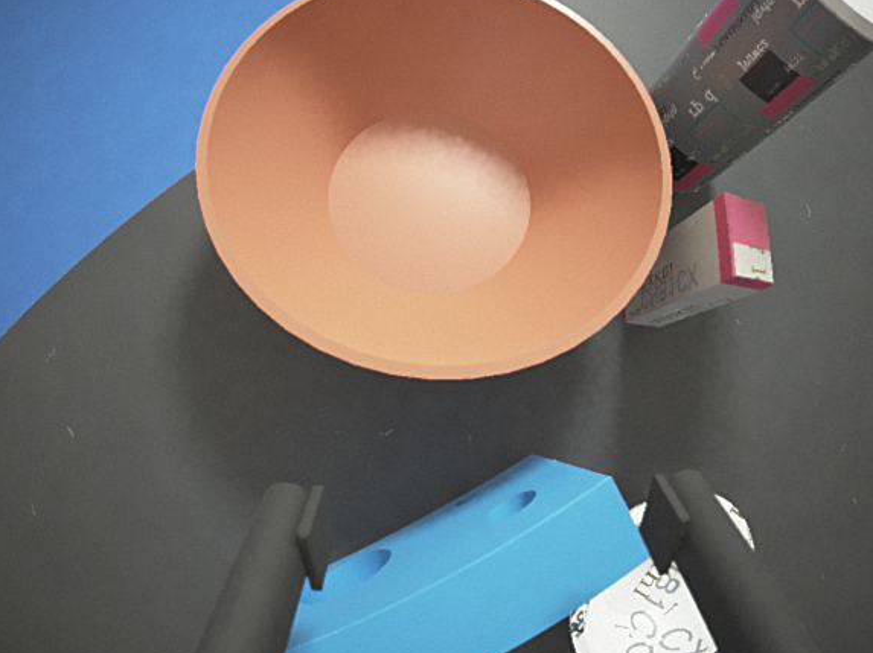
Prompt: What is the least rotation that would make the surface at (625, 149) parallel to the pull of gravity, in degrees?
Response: 25

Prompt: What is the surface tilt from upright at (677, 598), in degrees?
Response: 45

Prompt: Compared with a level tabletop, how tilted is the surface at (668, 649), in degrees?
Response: 58

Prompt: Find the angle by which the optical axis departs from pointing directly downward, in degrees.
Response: 11

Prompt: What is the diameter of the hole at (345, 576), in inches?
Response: 1.4

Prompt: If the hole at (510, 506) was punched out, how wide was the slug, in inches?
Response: 0.7

